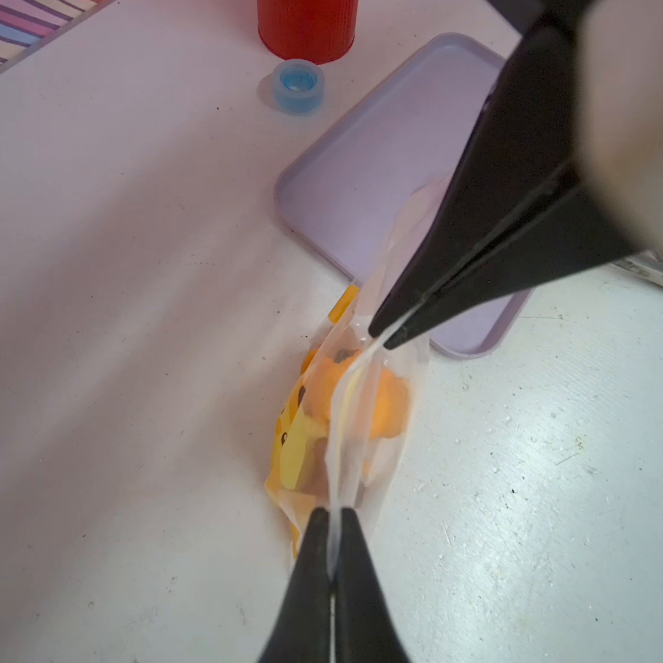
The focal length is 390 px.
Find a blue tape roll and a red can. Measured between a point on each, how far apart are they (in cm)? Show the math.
Blue tape roll: pixel (299, 77), depth ≈ 38.4 cm
Red can: pixel (306, 5), depth ≈ 36.8 cm
Gap across the image ≈ 5.6 cm
Depth gap = 38.4 - 36.8 = 1.6 cm
Straight-line distance = √(gap across the image² + depth gap²) = √(5.6² + 1.6²) = 5.8 cm
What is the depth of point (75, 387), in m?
0.263
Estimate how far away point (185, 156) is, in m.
0.347
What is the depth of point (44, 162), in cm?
33.4
